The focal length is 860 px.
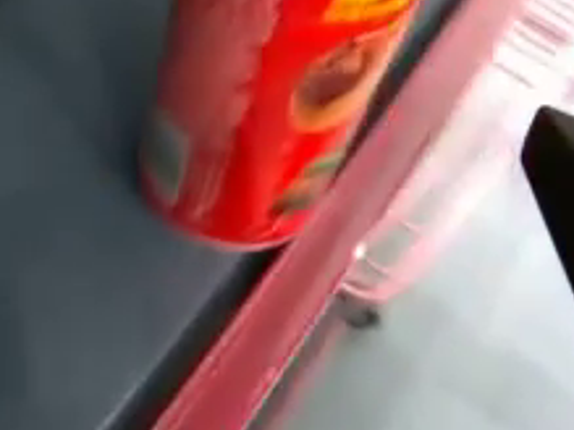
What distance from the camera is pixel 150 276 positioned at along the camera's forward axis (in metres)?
0.280

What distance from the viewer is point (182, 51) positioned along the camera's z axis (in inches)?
9.24

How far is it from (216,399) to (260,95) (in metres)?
0.102

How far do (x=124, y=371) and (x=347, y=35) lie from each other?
4.72 inches

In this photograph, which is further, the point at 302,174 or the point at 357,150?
the point at 357,150

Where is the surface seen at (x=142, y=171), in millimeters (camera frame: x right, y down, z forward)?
(-49, -14, 290)

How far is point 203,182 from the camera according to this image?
0.870 ft

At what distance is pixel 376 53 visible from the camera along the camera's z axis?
0.755 ft

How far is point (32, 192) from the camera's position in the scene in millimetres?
286

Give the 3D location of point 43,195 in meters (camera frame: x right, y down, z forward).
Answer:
(-0.083, -0.006, 0.287)

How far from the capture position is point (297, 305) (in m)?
0.311

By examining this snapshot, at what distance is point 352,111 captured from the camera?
24.9cm

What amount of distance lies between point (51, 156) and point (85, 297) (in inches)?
2.25

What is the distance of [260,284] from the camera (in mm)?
292

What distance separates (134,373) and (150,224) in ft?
0.179

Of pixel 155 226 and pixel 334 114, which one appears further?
pixel 155 226

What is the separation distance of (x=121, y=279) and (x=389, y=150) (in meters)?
0.127

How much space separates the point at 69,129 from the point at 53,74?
0.089 ft

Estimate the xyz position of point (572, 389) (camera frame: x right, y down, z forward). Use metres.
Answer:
(0.423, 0.263, 1.420)

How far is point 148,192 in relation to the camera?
0.950 feet

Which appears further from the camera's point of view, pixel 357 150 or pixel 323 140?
pixel 357 150
